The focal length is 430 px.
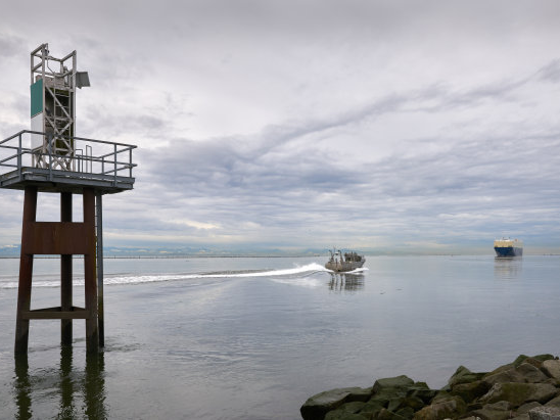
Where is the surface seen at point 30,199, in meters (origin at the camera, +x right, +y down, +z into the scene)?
(-8.40, -0.34, 14.52)

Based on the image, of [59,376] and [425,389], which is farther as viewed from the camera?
[59,376]

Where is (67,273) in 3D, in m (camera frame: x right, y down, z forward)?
(-8.58, 2.57, 17.49)

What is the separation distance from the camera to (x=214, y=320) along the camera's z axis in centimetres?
2747

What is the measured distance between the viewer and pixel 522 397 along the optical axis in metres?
9.18

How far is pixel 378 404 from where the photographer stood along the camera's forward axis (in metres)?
10.2

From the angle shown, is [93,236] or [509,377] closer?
[509,377]

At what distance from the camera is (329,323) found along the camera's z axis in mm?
26223

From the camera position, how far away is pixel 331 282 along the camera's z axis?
64.5 meters

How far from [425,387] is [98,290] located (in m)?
11.9

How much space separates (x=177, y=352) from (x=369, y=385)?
8.40 m

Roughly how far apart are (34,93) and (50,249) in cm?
608

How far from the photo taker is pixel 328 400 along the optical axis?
10654mm

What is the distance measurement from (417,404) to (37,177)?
1292 centimetres

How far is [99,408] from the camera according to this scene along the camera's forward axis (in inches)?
448

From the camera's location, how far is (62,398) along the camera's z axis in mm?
12169

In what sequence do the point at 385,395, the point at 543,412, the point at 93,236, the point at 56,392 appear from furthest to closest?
the point at 93,236 → the point at 56,392 → the point at 385,395 → the point at 543,412

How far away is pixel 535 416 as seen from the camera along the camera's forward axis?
7.01 metres

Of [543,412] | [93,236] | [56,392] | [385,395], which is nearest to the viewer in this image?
[543,412]

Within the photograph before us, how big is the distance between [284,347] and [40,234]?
10.9 metres

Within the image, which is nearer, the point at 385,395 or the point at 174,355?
the point at 385,395

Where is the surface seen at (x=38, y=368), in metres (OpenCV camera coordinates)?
(-8.52, 5.59, 15.22)

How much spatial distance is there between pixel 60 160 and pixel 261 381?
416 inches
